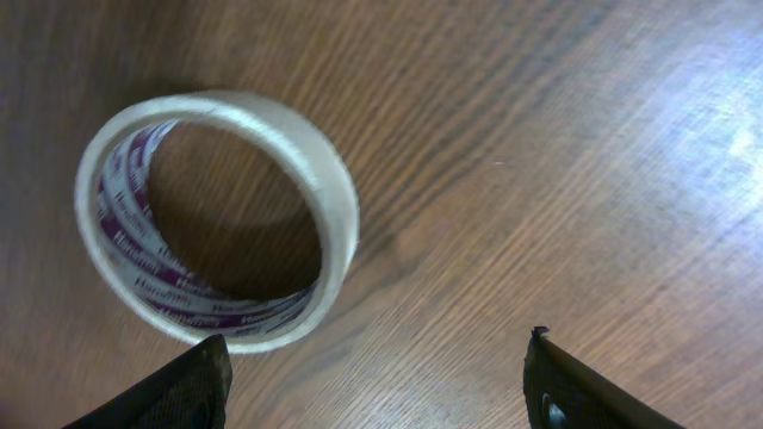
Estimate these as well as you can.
[request] how much left or right till im lined up with the white roll located at 171,298
Spell it out.
[reply] left: seventy-eight millimetres
[request] How much more forward travel do the fingers need to be level with the white roll located at 171,298? Spell it out.
[reply] forty-six millimetres
